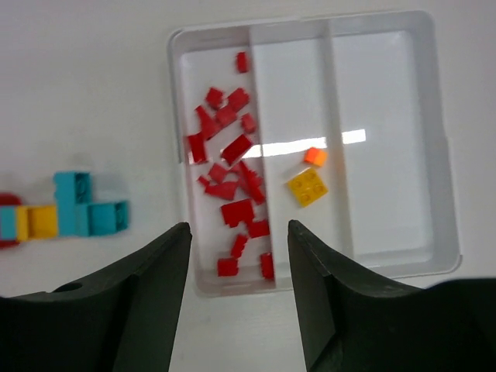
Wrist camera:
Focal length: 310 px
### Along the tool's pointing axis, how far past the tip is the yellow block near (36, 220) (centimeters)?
Around 8.1 centimeters

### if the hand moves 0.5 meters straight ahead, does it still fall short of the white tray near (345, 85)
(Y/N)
N

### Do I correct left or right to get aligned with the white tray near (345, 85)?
Right

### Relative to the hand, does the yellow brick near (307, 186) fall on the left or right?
Right

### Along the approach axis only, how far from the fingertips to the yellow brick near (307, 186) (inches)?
Around 4.8 inches

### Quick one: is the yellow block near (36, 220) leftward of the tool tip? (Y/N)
Y

